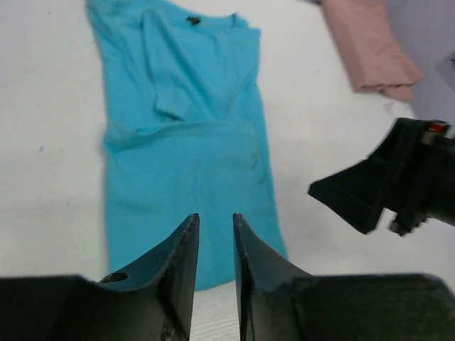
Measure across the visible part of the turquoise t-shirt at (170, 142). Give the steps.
Real size: about 22.5 cm
Edges: (104, 148), (266, 134)
Apparent size = sqrt((266 - 104)^2 + (148 - 134)^2) = 163 px
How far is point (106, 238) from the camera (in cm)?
28.2
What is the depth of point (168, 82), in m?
0.37
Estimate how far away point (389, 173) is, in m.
0.22
